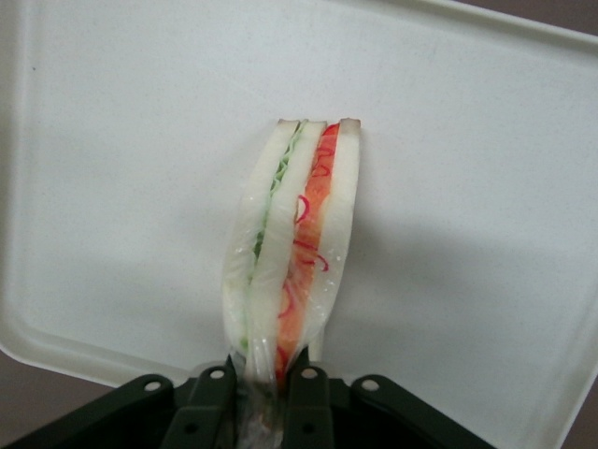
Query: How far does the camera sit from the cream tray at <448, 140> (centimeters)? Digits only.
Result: 19.8
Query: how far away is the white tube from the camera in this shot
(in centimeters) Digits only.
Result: no white tube in view
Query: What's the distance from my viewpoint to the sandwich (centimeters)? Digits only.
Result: 14.0
